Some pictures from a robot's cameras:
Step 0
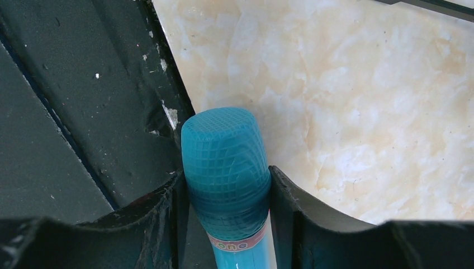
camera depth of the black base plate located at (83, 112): 0.12 m.
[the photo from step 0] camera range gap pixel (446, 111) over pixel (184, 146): 0.07 m.
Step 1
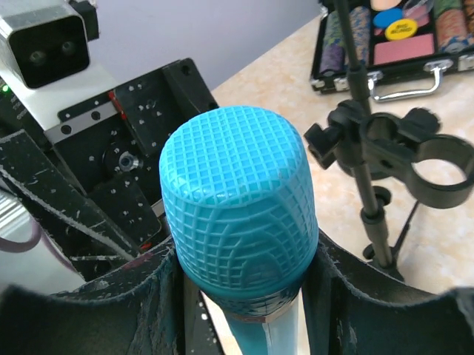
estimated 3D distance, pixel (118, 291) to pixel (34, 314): 0.03 m.
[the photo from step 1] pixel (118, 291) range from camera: 0.07 m.
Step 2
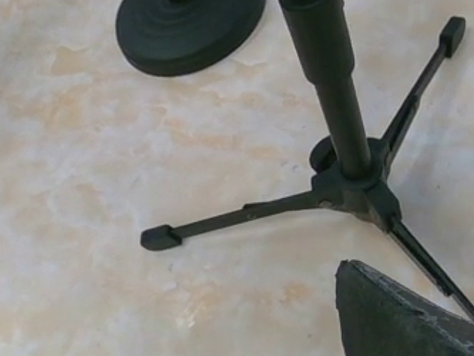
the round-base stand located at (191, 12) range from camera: 0.42 m.
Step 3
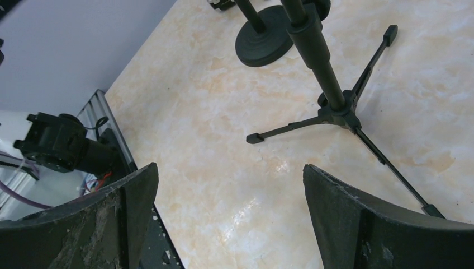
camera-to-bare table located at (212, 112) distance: 0.40 m.
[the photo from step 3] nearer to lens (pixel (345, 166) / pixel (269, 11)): Pixel (345, 166).
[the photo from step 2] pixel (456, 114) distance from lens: 0.34 m.
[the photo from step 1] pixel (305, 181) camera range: 0.08 m.
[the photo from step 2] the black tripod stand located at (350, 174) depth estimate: 0.28 m.
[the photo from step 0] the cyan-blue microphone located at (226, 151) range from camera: 0.11 m.
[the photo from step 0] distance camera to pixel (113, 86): 0.12 m.
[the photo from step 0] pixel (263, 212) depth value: 0.12 m.
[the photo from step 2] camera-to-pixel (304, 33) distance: 0.21 m.
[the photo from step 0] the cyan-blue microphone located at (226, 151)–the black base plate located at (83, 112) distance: 0.08 m.
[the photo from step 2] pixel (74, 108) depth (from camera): 0.43 m.
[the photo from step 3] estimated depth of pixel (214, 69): 0.44 m.
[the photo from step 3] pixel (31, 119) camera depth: 0.38 m.
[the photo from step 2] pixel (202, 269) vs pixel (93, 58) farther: Pixel (93, 58).
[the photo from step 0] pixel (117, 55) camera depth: 0.12 m.
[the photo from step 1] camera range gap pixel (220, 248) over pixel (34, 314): 0.04 m.
